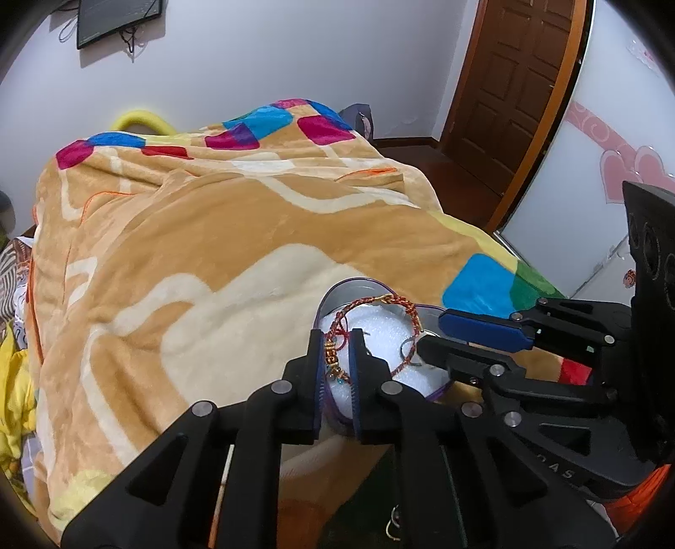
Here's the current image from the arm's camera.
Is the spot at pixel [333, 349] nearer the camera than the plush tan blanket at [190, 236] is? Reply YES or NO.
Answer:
YES
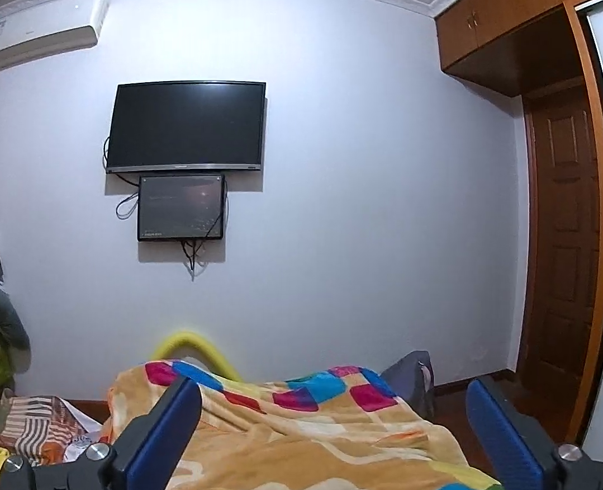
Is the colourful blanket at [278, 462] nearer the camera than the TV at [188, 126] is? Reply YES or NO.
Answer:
YES
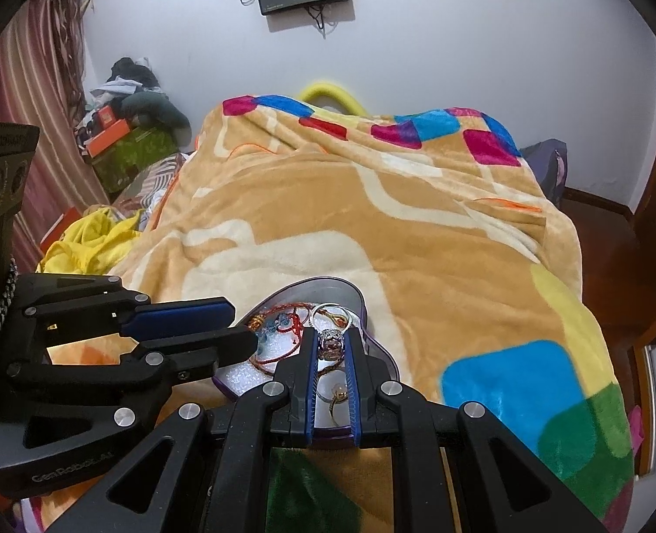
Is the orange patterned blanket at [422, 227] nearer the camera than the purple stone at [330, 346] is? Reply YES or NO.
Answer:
NO
